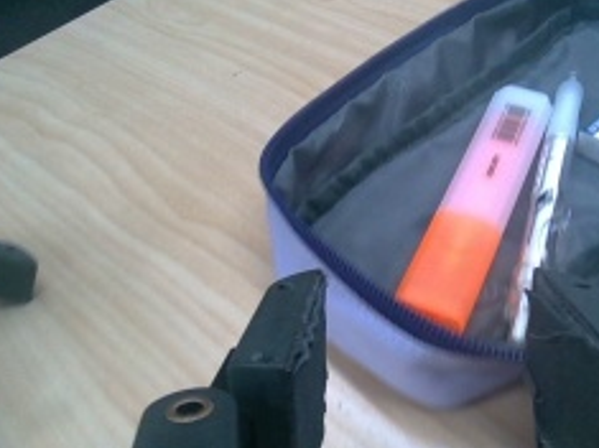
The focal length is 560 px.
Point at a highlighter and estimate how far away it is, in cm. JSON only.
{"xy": [444, 276], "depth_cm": 17.8}
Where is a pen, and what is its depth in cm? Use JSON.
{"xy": [559, 136], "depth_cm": 21.8}
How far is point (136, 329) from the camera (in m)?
0.213
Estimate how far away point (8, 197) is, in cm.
28.0
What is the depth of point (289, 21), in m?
0.346
